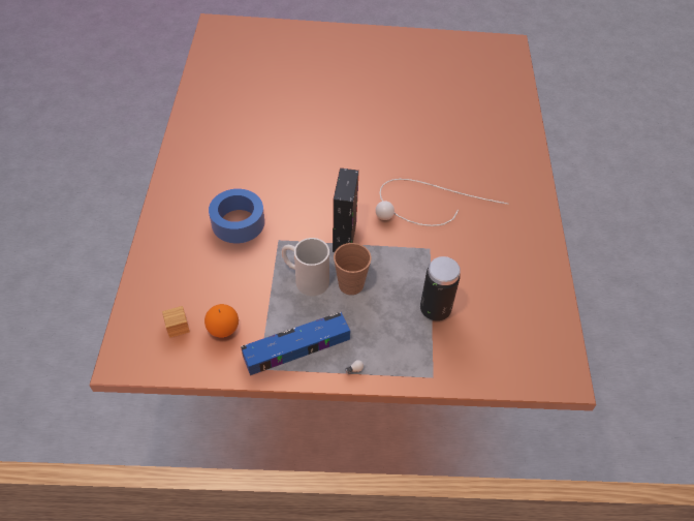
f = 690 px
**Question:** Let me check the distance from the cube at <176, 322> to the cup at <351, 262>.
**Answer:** 36 cm

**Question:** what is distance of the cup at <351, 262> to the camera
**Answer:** 143 cm

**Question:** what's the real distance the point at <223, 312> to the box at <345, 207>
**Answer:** 31 cm

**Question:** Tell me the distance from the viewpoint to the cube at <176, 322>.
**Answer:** 134 cm

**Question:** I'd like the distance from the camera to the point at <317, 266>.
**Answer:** 135 cm

